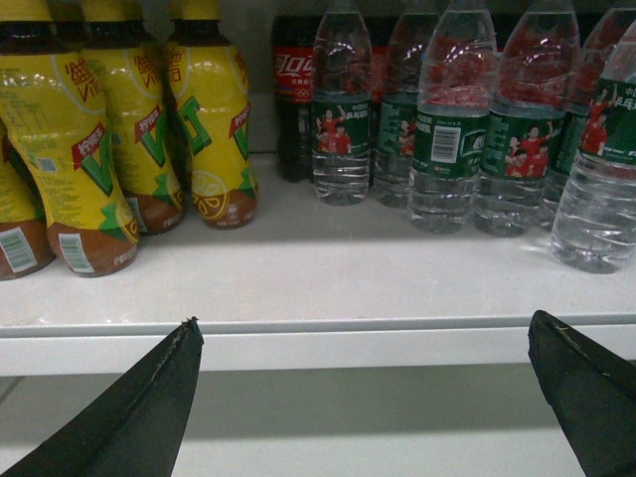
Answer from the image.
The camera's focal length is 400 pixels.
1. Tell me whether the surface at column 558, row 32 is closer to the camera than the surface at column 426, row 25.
Yes.
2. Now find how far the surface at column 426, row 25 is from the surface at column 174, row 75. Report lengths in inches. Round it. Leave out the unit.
9
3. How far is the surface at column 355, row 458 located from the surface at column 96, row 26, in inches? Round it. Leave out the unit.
19
